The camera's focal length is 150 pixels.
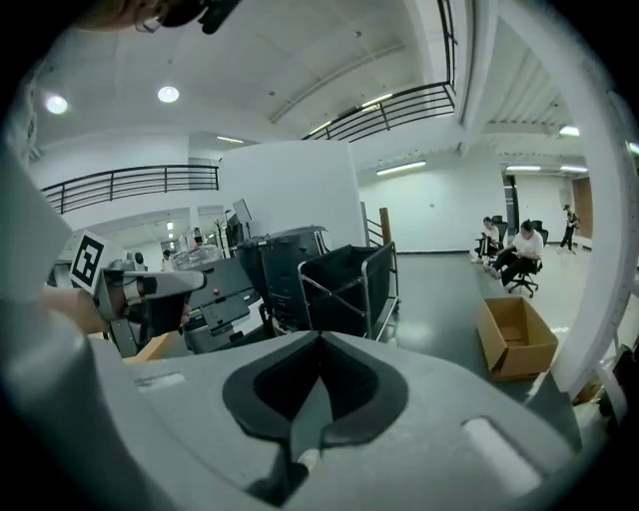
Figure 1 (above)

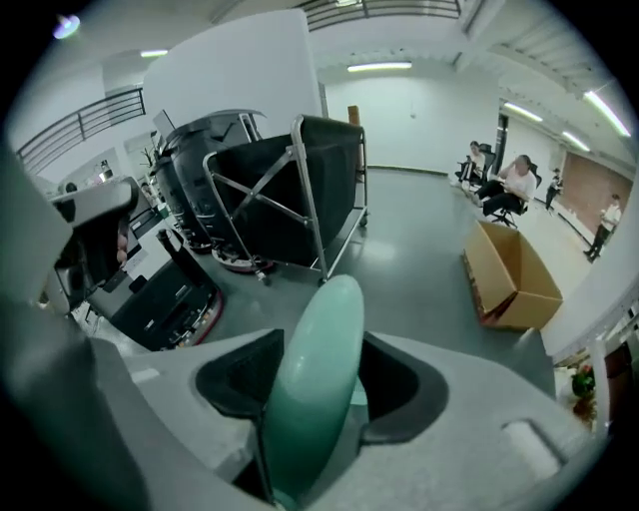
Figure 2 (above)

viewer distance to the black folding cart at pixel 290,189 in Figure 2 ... 1.5 feet.
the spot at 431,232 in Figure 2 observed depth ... 3.8 feet.
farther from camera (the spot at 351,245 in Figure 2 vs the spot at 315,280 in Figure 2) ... The spot at 351,245 in Figure 2.
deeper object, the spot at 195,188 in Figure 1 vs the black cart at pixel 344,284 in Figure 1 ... The spot at 195,188 in Figure 1.
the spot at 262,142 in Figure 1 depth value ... 15.0 feet.
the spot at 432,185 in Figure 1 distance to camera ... 10.0 feet.
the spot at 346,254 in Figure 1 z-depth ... 5.2 feet.
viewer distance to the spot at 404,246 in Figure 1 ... 12.6 feet.
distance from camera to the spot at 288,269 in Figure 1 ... 4.1 feet.
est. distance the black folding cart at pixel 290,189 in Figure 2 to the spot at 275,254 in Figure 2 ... 1.3 feet.
